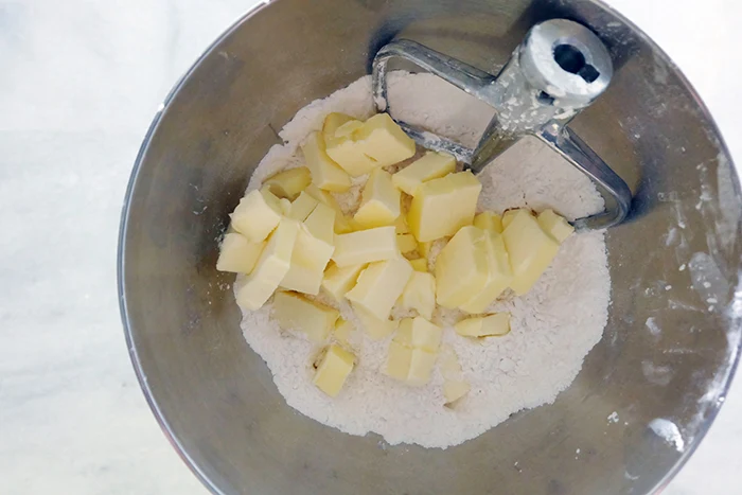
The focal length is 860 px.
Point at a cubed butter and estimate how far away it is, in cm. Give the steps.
Position in the image: (269, 266)
Endpoints: (246, 307), (295, 221)
Apparent span = √((295 - 246)² + (307 - 221)²) = 99 px
Real span ≈ 3.6 cm
Depth = focal length · real span / apparent span = 860 · 3.6 / 99 = 31.3 cm
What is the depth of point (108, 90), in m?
0.35
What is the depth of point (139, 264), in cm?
29.1
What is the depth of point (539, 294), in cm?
34.1
